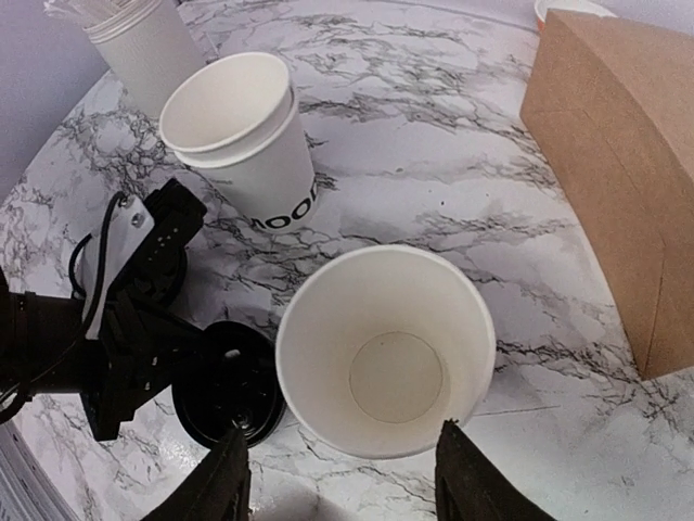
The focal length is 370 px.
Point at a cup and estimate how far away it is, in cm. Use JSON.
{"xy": [386, 341], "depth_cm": 25.1}
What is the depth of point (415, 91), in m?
0.35
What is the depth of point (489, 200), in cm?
28.2
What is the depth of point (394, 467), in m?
0.21
